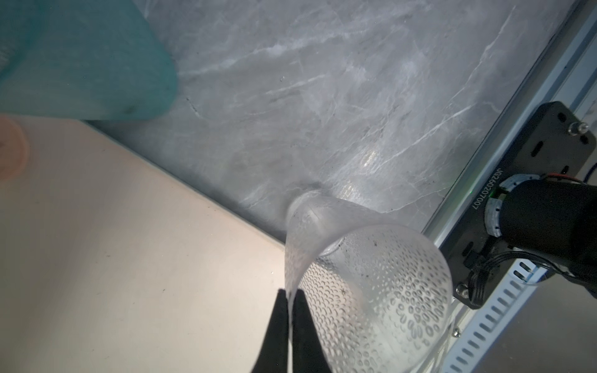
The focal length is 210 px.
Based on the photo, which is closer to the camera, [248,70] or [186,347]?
[248,70]

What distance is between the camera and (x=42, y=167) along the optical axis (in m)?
0.166

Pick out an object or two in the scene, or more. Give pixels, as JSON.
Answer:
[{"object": "clear tumbler", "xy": [372, 291]}]

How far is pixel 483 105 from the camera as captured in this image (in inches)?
7.77

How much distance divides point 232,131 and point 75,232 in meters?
0.153

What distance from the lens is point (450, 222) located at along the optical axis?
0.205m

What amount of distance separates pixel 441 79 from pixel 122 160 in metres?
0.284

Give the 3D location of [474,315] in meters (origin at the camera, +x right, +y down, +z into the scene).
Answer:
(0.200, 0.136, 0.229)

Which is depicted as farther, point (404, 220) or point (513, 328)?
point (513, 328)

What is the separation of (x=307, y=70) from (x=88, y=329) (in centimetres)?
28.8

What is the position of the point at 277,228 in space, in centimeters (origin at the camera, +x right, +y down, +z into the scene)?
(-1.2, 4.0, 19.4)

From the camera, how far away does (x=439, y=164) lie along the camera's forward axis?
0.201 meters

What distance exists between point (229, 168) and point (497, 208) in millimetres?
246

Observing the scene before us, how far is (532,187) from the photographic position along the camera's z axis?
0.176m

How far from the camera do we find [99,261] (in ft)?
0.591

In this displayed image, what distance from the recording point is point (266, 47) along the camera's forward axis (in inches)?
6.81

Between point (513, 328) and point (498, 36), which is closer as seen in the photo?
point (498, 36)

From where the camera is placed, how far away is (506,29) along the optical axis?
0.623 feet
